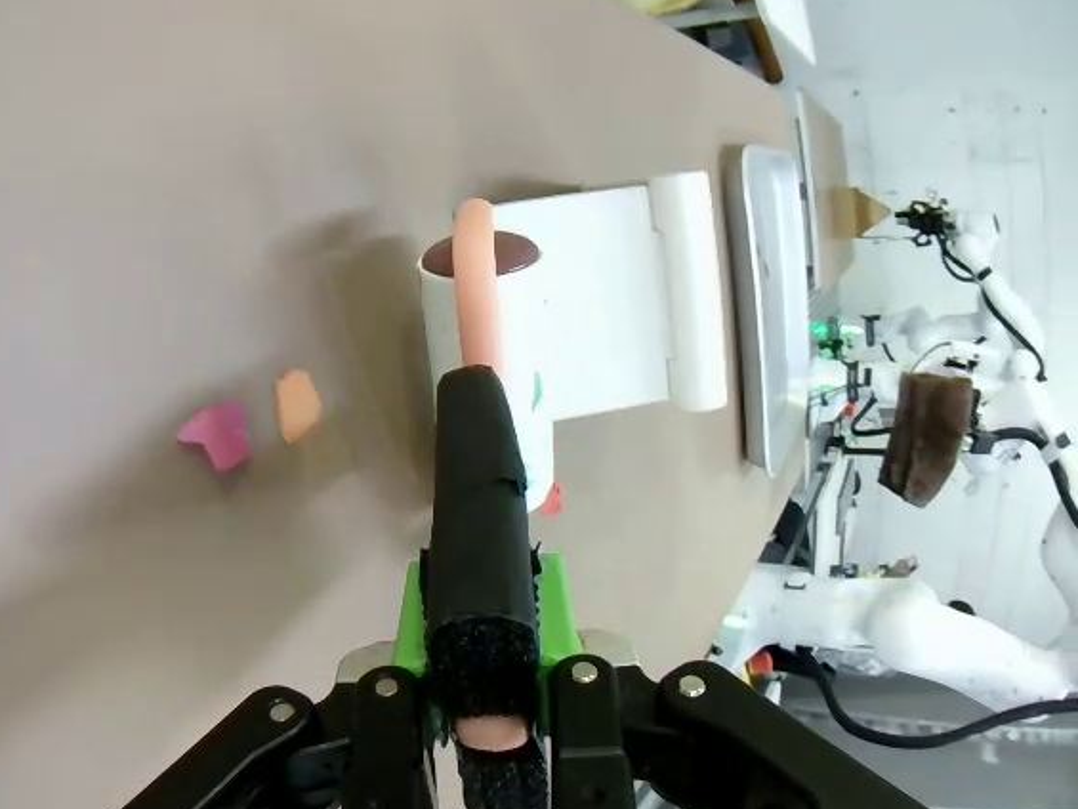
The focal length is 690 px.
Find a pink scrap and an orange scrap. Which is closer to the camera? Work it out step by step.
Pink scrap: pixel (216, 434), depth ≈ 20.2 cm
Orange scrap: pixel (298, 405), depth ≈ 22.8 cm
Compare the depths: 20.2 < 22.8
Answer: pink scrap
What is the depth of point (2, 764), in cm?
14.2
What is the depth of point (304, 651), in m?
0.23
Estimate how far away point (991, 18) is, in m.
2.35
